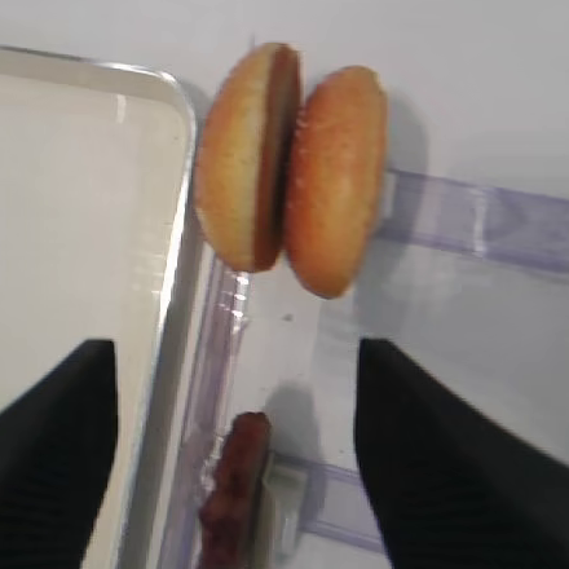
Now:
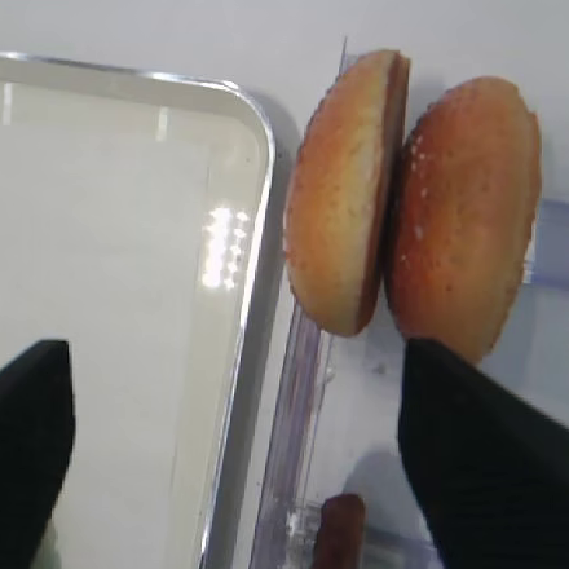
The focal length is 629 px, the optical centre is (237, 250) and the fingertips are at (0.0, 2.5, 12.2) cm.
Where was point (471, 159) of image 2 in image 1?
[335, 124]
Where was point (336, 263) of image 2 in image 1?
[233, 202]
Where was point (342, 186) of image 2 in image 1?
[235, 141]
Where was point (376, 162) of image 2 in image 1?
[262, 123]
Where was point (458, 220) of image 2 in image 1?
[325, 171]
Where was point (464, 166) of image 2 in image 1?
[330, 129]
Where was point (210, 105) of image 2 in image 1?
[144, 90]
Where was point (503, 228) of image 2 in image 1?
[359, 176]
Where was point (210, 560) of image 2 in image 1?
[139, 486]
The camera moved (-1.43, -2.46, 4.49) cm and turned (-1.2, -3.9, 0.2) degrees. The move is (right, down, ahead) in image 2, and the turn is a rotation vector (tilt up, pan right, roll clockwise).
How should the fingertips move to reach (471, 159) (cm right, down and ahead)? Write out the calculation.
In image 1: (335, 124)
Lens distortion: small
With the camera's turn undone = (335, 124) rotated by (1.2, 3.9, -0.2) degrees = (379, 108)
Disparity in x = 379 - 471 = -92 px
Pixels from centre = 379 - 237 = 142 px
Depth = (focal length × move right - pixels from centre × move ahead) / disparity = (629 × (-1.43) - 142 × 4.49) / (-92) = (-899.47 - 637.58) / (-92) = -1537.05 / (-92) = 16.7 cm
Right of the camera = (x - centre x) × depth / focal length = (471 - 237) × 16.7 / 629 = 6.2 cm
Down from the camera = (y - centre y) × depth / focal length = (159 - 250) × 16.7 / 629 = -2.4 cm
Offset = (right, down, depth) - fingertips = (6.2, -2.4, 16.7) - (0.0, 2.5, 12.2) = (6.2, -4.9, 4.5) cm
Between the fingers? no
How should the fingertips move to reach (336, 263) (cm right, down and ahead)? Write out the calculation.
In image 1: (233, 202)
Lens distortion: small
With the camera's turn undone = (233, 202) rotated by (1.2, 3.9, -0.2) degrees = (276, 189)
Disparity in y = 189 - 263 = -74 px
Pixels from centre = 189 - 250 = -61 px
Depth = (focal length × move down - pixels from centre × move ahead) / disparity = (629 × (-2.46) - (-61) × 4.49) / (-74) = (-1547.34 - (-273.89)) / (-74) = -1273.45 / (-74) = 17.2 cm
Right of the camera = (x - centre x) × depth / focal length = (336 - 237) × 17.2 / 629 = 2.7 cm
Down from the camera = (y - centre y) × depth / focal length = (263 - 250) × 17.2 / 629 = 0.4 cm
Offset = (right, down, depth) - fingertips = (2.7, 0.4, 17.2) - (0.0, 2.5, 12.2) = (2.7, -2.1, 5.0) cm
Between the fingers? no
